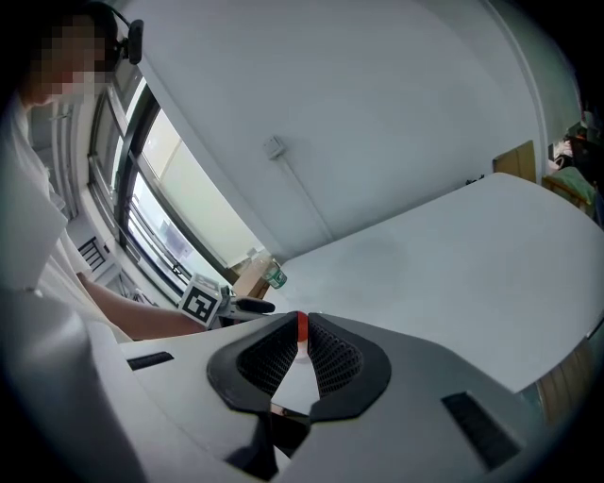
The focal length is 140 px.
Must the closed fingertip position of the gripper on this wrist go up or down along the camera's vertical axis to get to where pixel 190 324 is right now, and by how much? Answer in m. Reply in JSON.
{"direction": "down", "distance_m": 0.104}

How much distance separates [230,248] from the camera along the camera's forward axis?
49.54 inches

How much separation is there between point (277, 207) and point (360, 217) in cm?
39.8

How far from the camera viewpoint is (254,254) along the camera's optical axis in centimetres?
44.8

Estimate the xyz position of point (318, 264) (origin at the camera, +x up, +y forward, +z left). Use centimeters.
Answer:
(-9.1, 56.7, -6.0)

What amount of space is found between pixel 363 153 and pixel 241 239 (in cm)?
108.2

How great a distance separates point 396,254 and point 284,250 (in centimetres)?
57.9

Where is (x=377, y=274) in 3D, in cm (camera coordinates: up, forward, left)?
(-8.9, 35.2, -19.9)

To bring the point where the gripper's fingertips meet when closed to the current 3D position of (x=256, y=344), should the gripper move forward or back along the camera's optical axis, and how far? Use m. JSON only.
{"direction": "back", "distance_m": 0.050}

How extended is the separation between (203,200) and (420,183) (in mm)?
1463

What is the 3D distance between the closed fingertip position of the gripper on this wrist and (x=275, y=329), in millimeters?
36

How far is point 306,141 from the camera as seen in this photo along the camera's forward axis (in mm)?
515

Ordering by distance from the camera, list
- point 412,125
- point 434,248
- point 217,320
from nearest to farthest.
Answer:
point 217,320 < point 434,248 < point 412,125

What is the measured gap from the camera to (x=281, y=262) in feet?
2.767

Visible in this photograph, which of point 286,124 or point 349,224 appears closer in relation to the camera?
point 286,124

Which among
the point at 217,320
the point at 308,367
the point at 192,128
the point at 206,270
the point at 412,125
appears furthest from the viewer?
the point at 206,270

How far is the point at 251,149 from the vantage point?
0.552m

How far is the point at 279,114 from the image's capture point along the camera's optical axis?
46.4 centimetres

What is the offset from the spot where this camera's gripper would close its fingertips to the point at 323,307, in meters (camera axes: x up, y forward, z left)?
(-0.131, 0.274, -0.062)

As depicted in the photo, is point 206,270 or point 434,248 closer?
point 434,248

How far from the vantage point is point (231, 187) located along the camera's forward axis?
25.23 inches

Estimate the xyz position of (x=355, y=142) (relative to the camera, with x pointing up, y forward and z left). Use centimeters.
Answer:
(39.7, 48.6, -20.7)

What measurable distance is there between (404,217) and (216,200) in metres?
1.222

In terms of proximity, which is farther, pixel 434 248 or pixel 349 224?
pixel 349 224

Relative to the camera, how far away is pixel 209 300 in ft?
0.695

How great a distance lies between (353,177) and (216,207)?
1.039 m

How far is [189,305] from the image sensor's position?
0.196 meters
